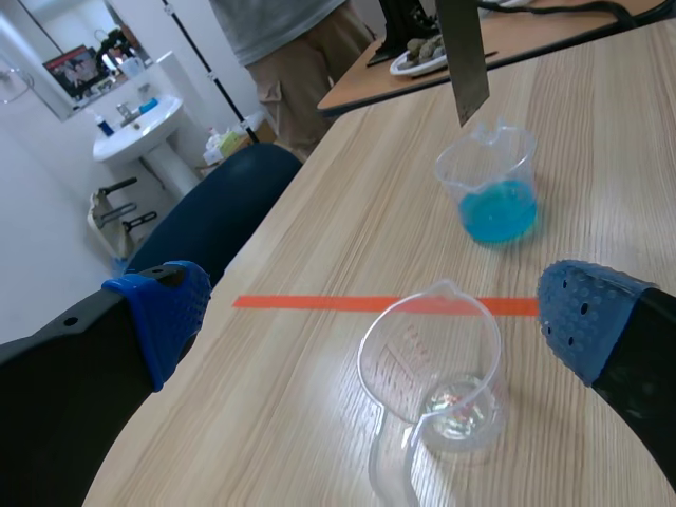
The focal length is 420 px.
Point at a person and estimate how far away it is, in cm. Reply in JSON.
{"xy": [285, 42], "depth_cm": 118.3}
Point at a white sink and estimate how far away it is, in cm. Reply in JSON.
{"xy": [137, 127], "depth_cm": 234.2}
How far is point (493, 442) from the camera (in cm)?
28.8
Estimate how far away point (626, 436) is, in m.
0.256
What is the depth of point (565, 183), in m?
0.443
